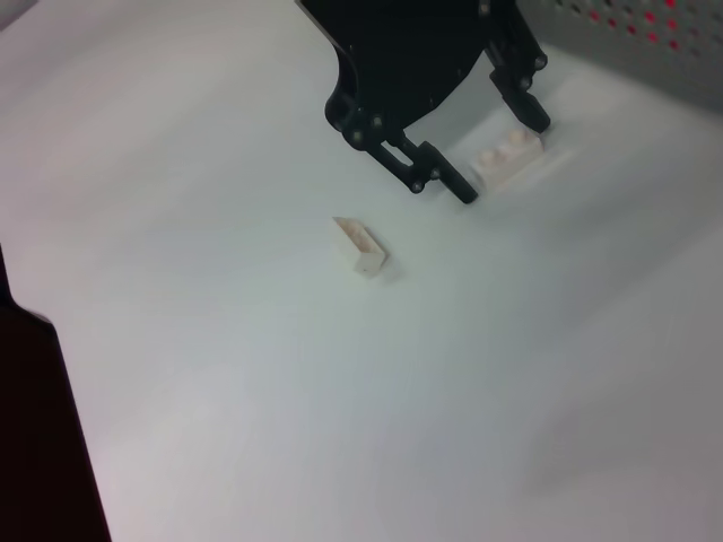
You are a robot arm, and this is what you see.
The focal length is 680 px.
Along the viewing direction, how far away is the worktop @ (281, 428), in cm? A rough figure will do. Say it as you would aloud.
=> thirty centimetres
From the camera's viewpoint, is the spot at (278, 160) closer in than the spot at (288, 516)? True or false?
=> false
camera to the spot at (511, 487) distance pls
In cm, please. A rough figure will do. Say it as you would aloud.
=> twenty-five centimetres
how far away is the spot at (547, 219) from the camera in this shot
In cm, please. A rough figure will do. Say it as you would aloud.
=> thirty centimetres
depth from camera for the spot at (250, 40)
In cm, please. A rough figure will do. Say it as you would aloud.
=> forty-nine centimetres
For the log: distance between the spot at (288, 516) and the worktop @ (281, 428), in cm? A rough figure will do. Say it as you would aloud.
=> four centimetres
